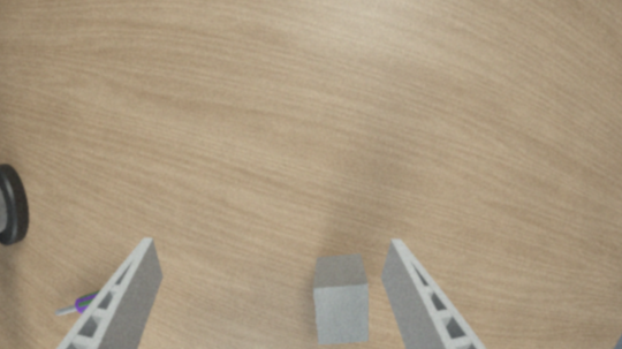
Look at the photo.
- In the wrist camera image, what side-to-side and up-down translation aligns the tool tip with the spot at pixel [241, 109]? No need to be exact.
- The move is 2cm left and 2cm up.
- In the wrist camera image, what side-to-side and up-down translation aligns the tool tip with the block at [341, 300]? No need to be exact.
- The move is 4cm right and 6cm down.
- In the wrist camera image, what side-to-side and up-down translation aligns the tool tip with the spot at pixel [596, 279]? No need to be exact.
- The move is 29cm right and 8cm down.
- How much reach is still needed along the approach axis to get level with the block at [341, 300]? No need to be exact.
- Close to 3cm.
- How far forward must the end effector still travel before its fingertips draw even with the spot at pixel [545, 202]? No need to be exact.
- 6cm ahead.
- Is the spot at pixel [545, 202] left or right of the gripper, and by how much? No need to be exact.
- Should be 20cm right.
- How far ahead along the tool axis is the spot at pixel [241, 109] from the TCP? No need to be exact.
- Close to 12cm.
